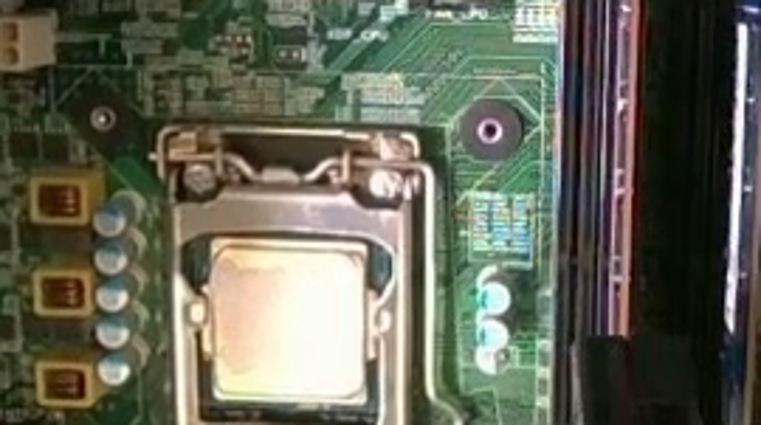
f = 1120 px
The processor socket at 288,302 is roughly 0.031 metres across.
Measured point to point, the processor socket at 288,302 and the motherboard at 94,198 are 0.042 metres apart.
